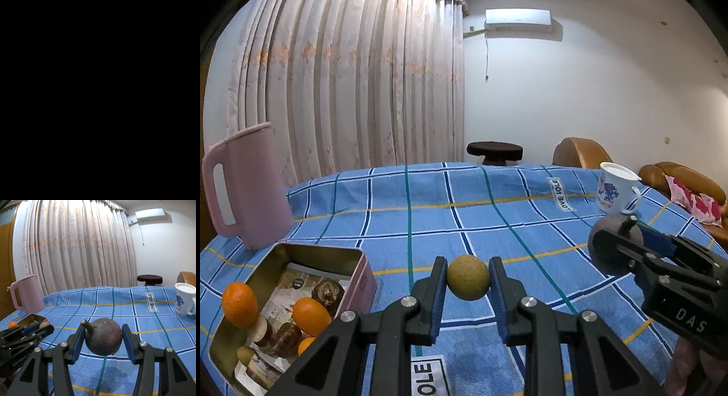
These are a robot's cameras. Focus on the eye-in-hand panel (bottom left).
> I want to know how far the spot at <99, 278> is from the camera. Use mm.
1490 millimetres
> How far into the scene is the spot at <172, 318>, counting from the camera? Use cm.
22.3 centimetres
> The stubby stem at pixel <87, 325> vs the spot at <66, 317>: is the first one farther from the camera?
no
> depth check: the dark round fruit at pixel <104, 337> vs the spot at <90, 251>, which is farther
the spot at <90, 251>
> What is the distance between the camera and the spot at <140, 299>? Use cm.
34.0 centimetres
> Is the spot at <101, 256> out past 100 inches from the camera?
no
